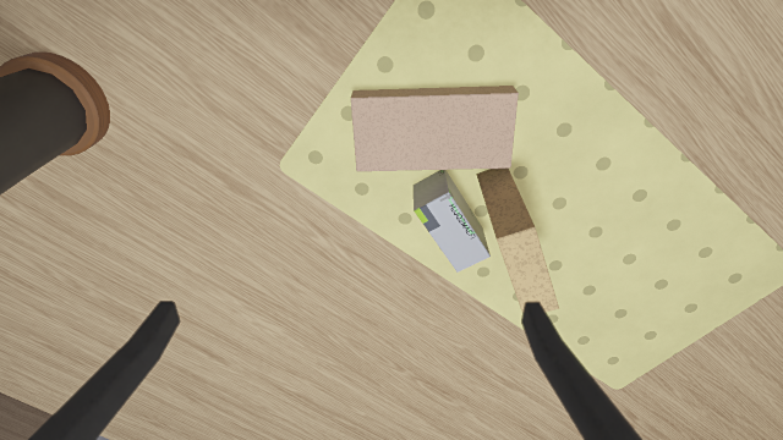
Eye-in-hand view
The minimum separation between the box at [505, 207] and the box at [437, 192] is 1.2 cm.
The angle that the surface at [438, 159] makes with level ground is 0°.
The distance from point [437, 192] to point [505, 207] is 6.5 cm.
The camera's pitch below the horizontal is 59°.
